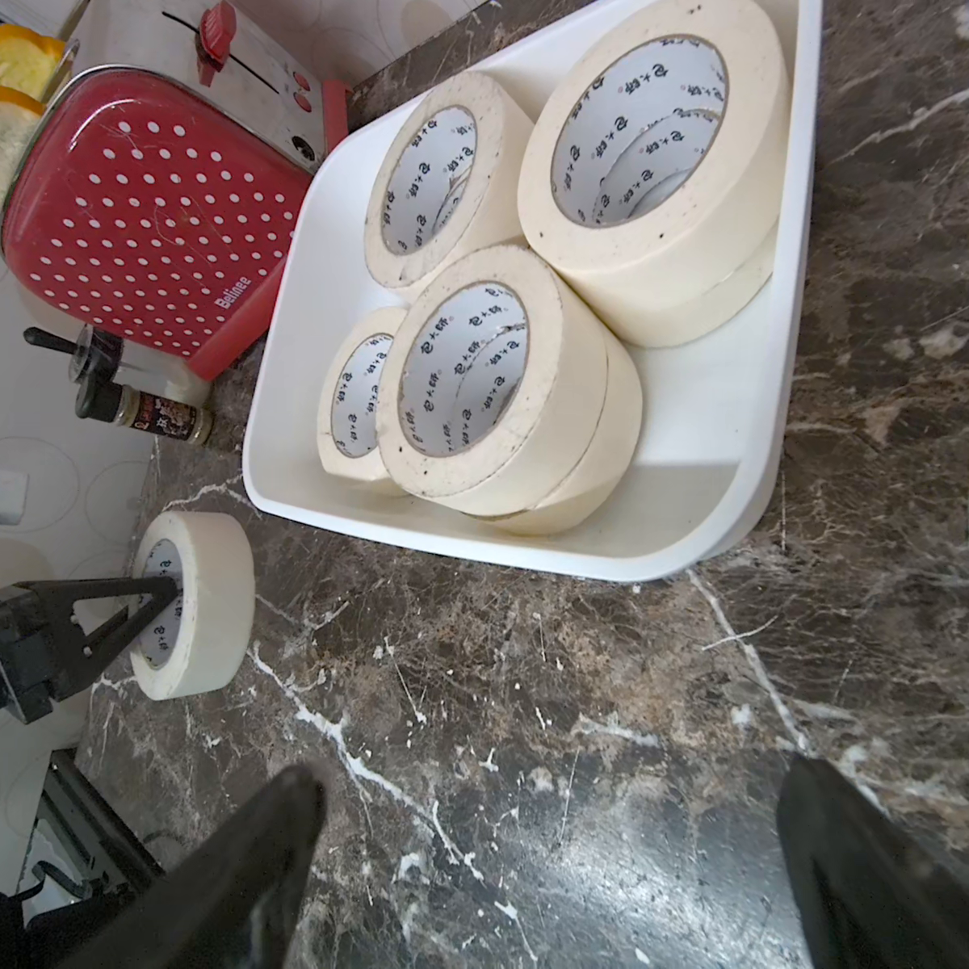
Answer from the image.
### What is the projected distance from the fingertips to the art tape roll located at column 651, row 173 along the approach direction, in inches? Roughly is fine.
11 inches

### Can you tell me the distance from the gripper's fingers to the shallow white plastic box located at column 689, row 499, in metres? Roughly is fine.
0.18 metres

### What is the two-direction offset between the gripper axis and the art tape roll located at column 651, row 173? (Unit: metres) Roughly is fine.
Right by 0.05 metres; up by 0.10 metres

